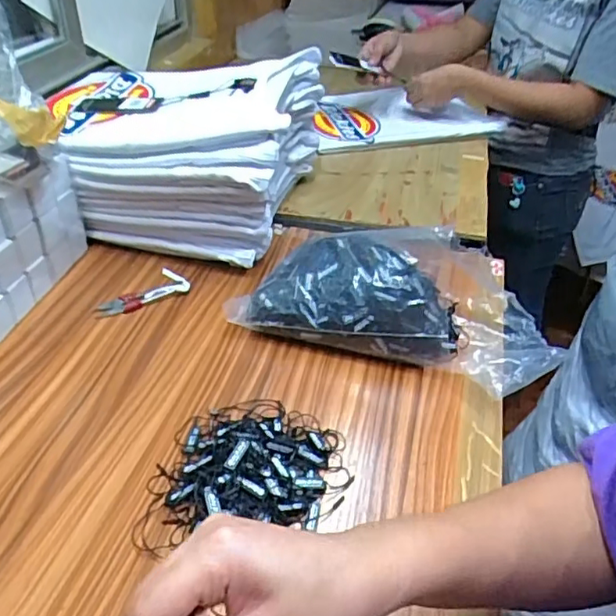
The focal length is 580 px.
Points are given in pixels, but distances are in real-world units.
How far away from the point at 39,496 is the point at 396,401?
0.317m

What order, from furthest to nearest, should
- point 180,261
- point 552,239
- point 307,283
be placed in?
point 552,239
point 180,261
point 307,283

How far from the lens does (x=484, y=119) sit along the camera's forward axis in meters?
1.064

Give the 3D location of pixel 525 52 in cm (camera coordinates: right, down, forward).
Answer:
(38.8, -45.5, 103.9)

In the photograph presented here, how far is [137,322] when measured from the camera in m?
0.637

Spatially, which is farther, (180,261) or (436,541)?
(180,261)

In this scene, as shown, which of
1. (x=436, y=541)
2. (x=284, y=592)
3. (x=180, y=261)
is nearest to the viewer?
(x=284, y=592)

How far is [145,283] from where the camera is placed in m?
0.680

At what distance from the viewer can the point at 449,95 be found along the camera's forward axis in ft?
3.462

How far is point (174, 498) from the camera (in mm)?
456

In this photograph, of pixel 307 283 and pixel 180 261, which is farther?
pixel 180 261

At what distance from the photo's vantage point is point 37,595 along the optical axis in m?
0.399

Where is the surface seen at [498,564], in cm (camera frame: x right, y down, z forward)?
(10.1, 13.6, 31.0)

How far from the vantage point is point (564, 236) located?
119.4 cm

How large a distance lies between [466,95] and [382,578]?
936 millimetres

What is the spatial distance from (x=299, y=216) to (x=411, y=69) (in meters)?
0.598

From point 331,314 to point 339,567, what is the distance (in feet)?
1.120

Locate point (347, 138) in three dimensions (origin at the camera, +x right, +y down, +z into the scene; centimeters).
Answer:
(7.0, -29.9, 102.9)

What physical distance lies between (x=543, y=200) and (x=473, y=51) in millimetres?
389

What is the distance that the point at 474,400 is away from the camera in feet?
1.806

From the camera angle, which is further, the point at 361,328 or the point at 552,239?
the point at 552,239

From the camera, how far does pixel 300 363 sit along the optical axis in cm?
59.1

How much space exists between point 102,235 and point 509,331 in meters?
0.501
